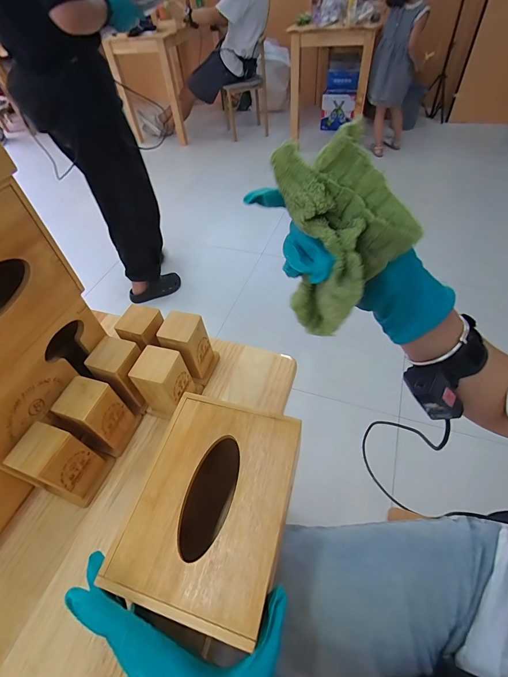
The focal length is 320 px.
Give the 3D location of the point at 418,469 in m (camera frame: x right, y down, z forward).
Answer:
(0.481, 0.383, 0.942)

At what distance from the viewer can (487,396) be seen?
1.134 feet

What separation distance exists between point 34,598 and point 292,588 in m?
0.254

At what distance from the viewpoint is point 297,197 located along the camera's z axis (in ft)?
0.728

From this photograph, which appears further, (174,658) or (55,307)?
(55,307)

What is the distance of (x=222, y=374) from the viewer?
0.433m

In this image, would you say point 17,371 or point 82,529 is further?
point 82,529

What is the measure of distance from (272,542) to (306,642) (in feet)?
0.613

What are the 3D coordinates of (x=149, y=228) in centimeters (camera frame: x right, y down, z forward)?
(-44.1, -46.3, 135.8)

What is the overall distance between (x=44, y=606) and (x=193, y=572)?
174 millimetres

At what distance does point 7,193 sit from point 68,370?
177 millimetres

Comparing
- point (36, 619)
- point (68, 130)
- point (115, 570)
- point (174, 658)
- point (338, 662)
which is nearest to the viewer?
point (174, 658)

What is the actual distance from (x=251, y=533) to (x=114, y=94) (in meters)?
1.236

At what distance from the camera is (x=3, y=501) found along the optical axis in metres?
0.324

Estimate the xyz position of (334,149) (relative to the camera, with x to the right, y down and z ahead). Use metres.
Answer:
(0.052, -0.122, 0.209)

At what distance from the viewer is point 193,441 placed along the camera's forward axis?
0.287 m

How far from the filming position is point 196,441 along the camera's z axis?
28.7 cm

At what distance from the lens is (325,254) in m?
0.233

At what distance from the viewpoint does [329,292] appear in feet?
0.781

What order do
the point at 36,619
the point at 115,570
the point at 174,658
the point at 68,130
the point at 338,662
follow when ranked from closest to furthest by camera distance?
the point at 174,658
the point at 115,570
the point at 36,619
the point at 338,662
the point at 68,130

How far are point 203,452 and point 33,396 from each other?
178 mm

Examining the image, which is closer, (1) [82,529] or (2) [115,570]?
(2) [115,570]

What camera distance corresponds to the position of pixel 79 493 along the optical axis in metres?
0.332
